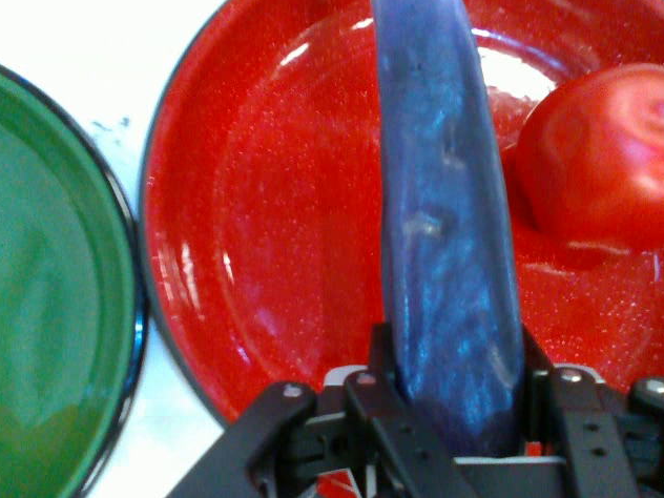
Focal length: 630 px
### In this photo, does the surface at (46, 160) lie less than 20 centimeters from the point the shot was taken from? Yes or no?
No

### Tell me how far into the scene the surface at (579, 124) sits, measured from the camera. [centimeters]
The camera is 22.7 centimeters from the surface at (579, 124).

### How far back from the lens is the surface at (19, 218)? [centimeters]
26.0 centimeters.

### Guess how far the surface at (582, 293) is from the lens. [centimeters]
I'd say 26.7 centimeters.

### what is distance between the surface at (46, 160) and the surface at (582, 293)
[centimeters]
About 22.4 centimeters apart.

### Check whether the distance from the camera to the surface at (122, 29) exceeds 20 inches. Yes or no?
No

